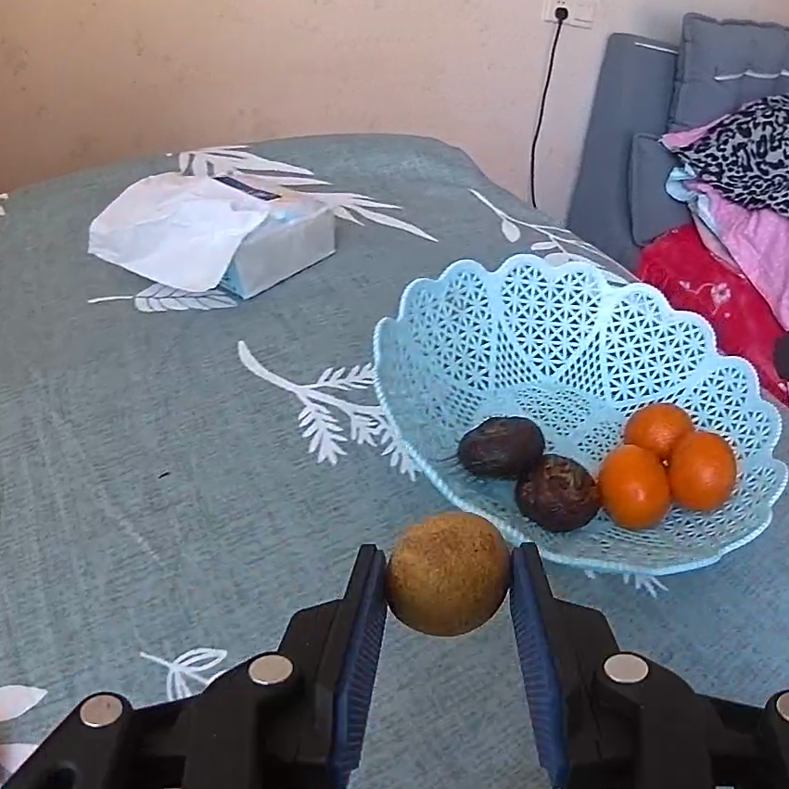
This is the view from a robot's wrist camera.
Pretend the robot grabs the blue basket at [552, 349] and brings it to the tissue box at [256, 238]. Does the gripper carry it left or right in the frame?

left

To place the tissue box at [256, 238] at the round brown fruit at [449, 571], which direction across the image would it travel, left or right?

right

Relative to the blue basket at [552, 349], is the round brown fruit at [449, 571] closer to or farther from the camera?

closer

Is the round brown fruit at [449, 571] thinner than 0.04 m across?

yes

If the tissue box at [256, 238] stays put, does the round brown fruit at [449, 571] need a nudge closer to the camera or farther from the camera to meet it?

farther

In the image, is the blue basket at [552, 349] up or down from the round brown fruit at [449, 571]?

up

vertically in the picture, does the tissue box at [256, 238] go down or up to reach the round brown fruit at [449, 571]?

down

